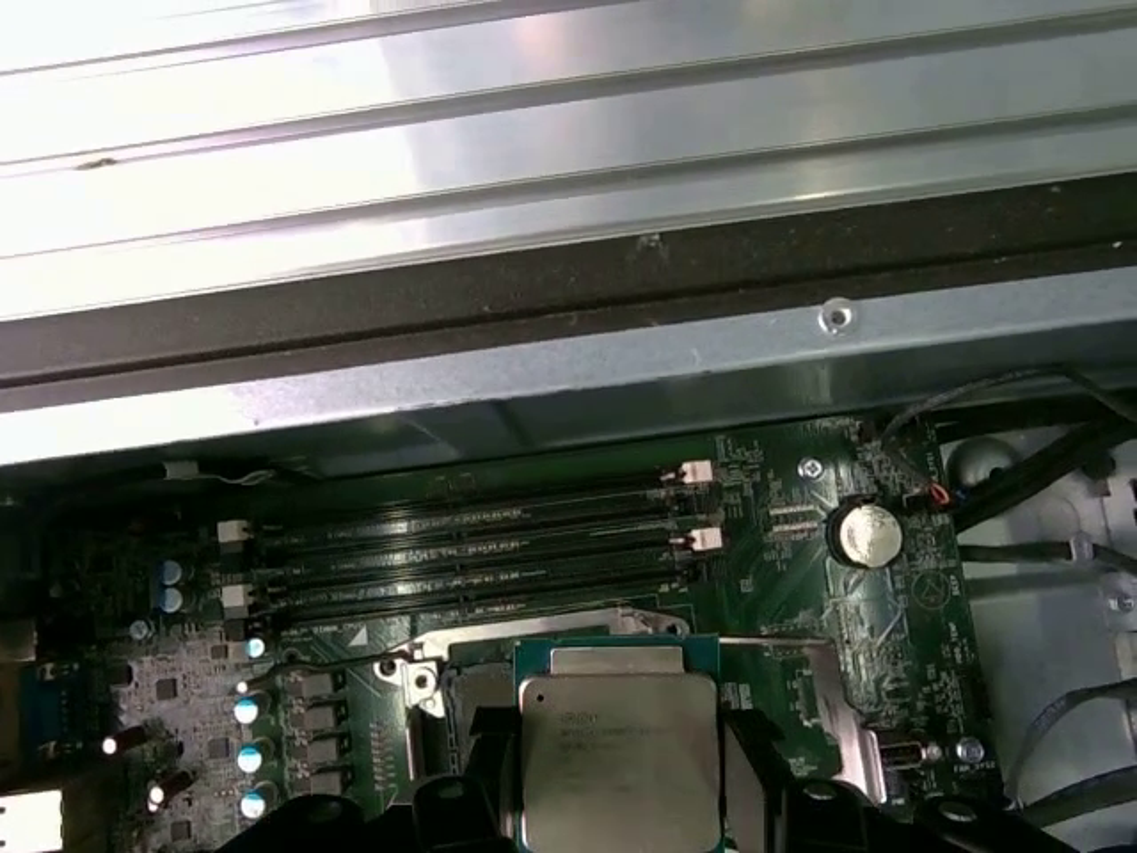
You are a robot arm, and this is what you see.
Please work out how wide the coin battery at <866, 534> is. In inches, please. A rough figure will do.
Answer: ~1 in
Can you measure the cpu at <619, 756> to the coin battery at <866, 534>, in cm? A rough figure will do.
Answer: ~12 cm
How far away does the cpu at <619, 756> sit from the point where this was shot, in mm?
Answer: ~146 mm
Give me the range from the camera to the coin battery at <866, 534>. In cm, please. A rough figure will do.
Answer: ~22 cm
